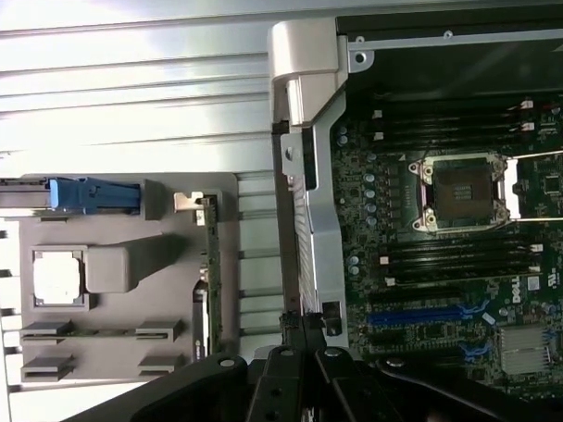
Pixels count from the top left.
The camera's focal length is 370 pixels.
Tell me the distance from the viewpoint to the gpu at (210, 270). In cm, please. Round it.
29 centimetres
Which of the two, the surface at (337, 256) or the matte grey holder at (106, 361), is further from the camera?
The matte grey holder at (106, 361)
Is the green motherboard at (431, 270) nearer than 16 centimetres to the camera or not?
No
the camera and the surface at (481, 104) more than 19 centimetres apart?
Yes
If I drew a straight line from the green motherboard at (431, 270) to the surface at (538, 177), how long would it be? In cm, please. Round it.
14 centimetres
